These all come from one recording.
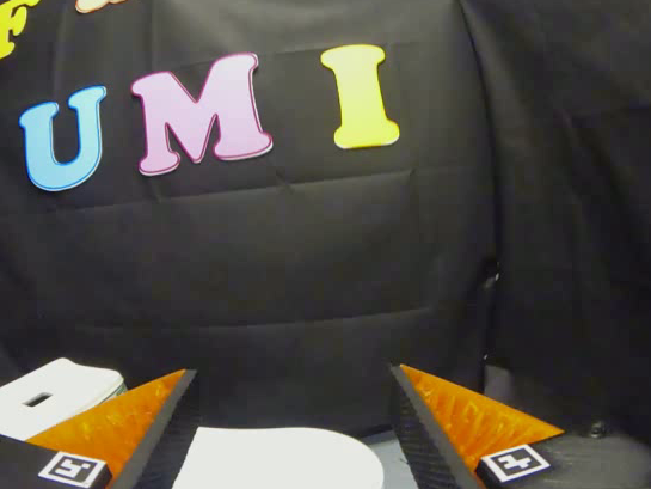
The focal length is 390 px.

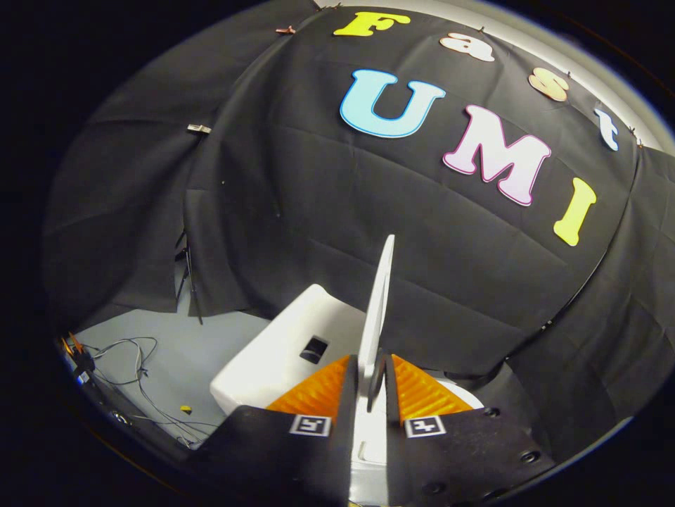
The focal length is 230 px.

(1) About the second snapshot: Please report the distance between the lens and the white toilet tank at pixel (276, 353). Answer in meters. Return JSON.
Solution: {"estimate_m": 0.345}
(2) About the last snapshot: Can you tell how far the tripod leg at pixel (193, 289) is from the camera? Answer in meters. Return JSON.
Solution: {"estimate_m": 1.184}
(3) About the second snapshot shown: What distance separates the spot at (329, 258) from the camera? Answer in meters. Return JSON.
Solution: {"estimate_m": 0.974}
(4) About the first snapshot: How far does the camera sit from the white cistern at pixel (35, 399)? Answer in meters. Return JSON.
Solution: {"estimate_m": 0.548}
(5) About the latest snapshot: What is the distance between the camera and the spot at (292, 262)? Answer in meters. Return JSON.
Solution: {"estimate_m": 1.048}
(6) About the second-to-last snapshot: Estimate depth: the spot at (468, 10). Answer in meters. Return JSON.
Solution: {"estimate_m": 0.872}
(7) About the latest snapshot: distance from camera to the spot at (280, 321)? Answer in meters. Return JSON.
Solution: {"estimate_m": 0.427}
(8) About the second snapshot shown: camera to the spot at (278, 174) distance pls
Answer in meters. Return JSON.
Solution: {"estimate_m": 0.898}
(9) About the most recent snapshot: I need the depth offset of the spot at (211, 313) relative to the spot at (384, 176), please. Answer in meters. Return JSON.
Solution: {"estimate_m": 0.547}
